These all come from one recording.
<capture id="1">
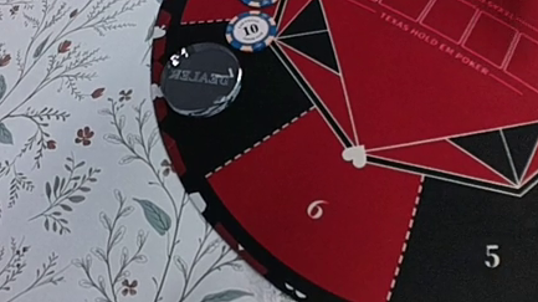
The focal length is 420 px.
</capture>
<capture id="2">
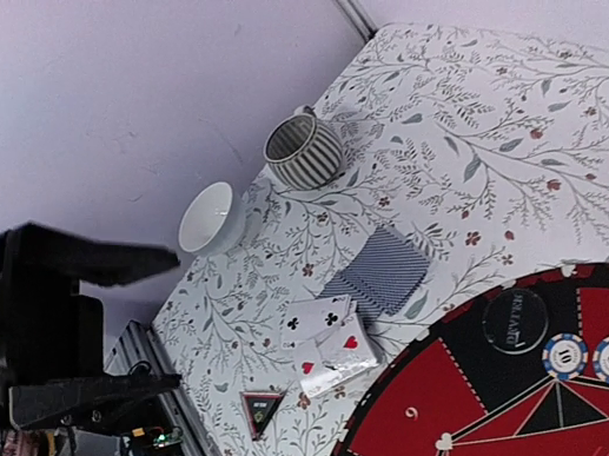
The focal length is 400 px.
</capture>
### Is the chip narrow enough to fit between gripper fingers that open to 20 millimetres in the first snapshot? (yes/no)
No

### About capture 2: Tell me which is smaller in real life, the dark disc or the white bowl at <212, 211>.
The dark disc

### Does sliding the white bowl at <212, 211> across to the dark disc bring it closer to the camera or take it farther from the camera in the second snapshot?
Closer

